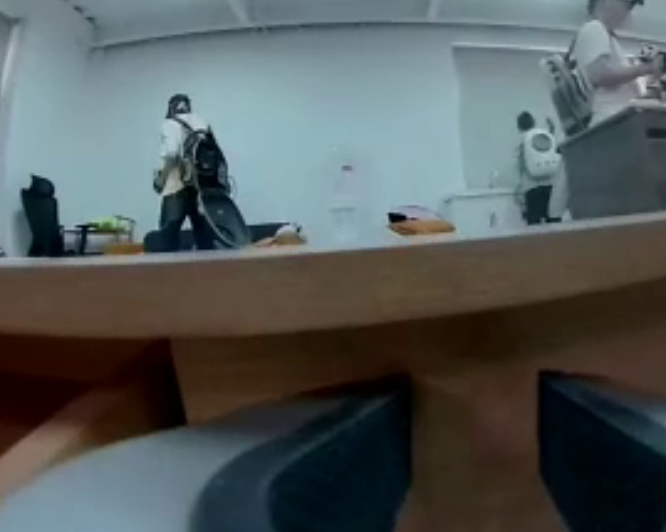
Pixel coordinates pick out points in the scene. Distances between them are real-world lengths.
[INFO] line length the spot at (149, 33) to the spot at (382, 48): 2.46 meters
[INFO] distance camera to the spot at (384, 1): 3.19 meters
[INFO] depth of the spot at (261, 137): 3.57 meters
[INFO] sensor-to-spot at (295, 13) distance: 3.34 meters
[INFO] direct distance the spot at (295, 13)–the spot at (417, 102): 1.54 meters
[INFO] the spot at (417, 102) range from camera: 3.39 meters
[INFO] the spot at (454, 75) camera depth: 3.34 meters
